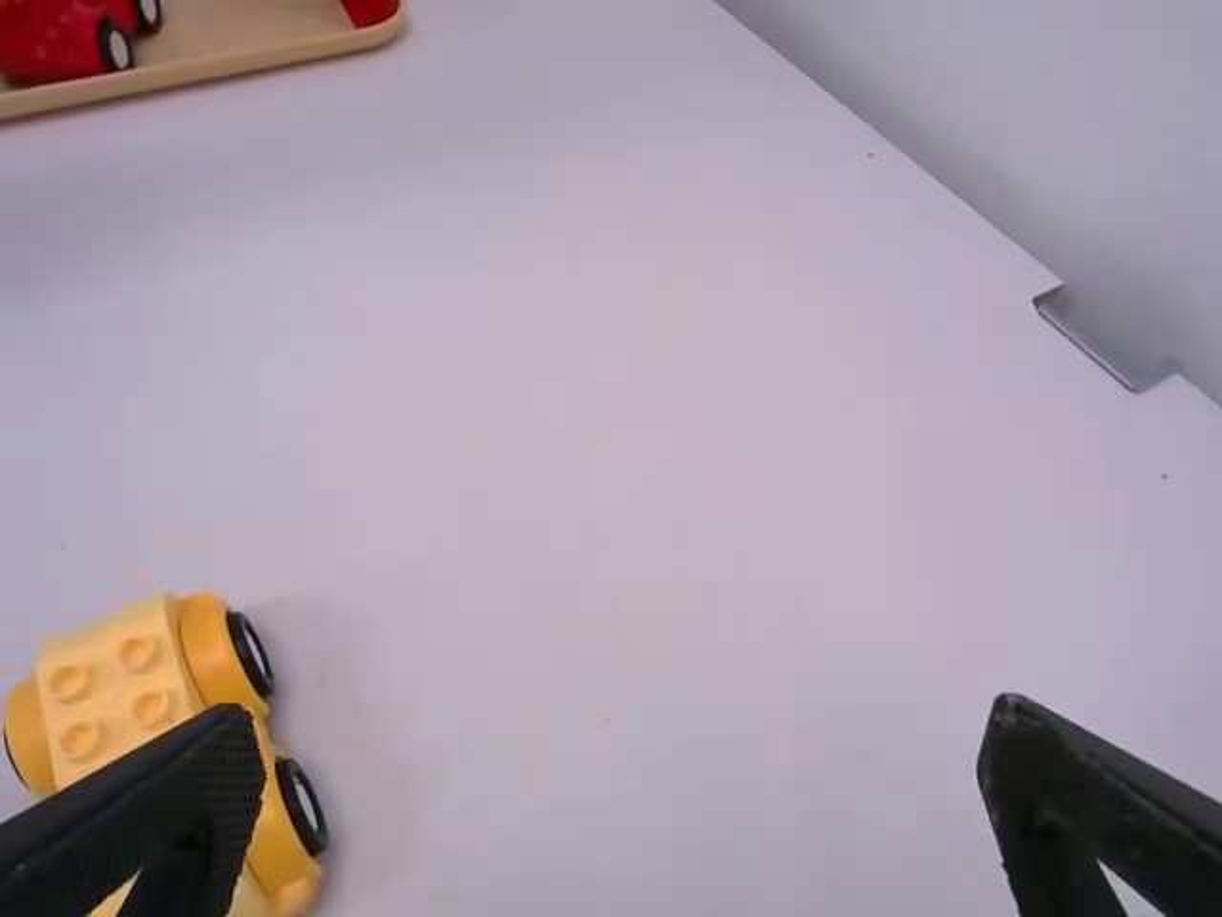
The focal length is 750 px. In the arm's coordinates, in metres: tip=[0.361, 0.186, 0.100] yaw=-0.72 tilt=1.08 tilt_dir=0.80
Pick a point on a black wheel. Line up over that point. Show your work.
Black wheel: pixel (298, 793)
Spot straight below the gripper: (576, 883)
Offset right in the picture ~ -0.075 m
Offset up in the picture ~ 0.018 m
Picture right, in the arm's axes = (cos(yaw), sin(yaw)) = (cos(-0.72), sin(-0.72)) = (0.752, -0.659)
Picture up, in the arm's axes = (-sin(yaw), cos(yaw)) = (0.659, 0.752)
Move = offset right * picture right + offset up * picture up = -0.075 * (0.752, -0.659) + 0.018 * (0.659, 0.752) = (-0.045, 0.063) m
New position = tip + move = (0.361, 0.186) + (-0.045, 0.063) = (0.316, 0.249) m
Length of the move = sqrt((-0.045)**2 + 0.063**2) = 0.077 m
Lined up before moving (within 0.02 m)? 0.077 >= 0.02, so no
